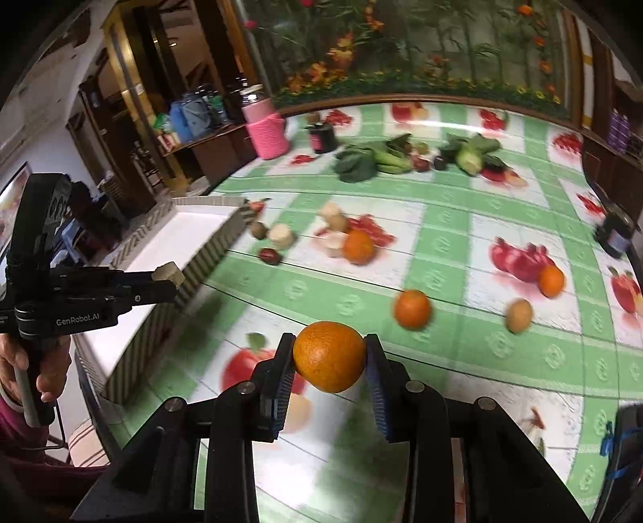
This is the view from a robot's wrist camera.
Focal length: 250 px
Based on this photo, what's the distance between the surface at x=189, y=184 and the orange at x=329, y=356? Measure in meters. Number only.
Answer:
2.336
Depth to the orange at x=329, y=356, please. Measure in meters. Number only.
Answer:
0.097
i need the depth for the tray at x=201, y=225
Measure in meters. Number only.
Answer:
0.372
Which is further into the scene, the surface at x=189, y=124 or the surface at x=295, y=219?
Answer:
surface at x=189, y=124
How far back from the lens is the surface at x=189, y=184? Measure in meters. Number only.
Answer:
1.868
Looking at this photo, is the surface at x=363, y=376 or the surface at x=227, y=91 farther from where the picture was taken?
Answer:
surface at x=227, y=91
Find the distance between the surface at x=523, y=283 and the camera. Measure in meters. Number only.
Answer:
0.185
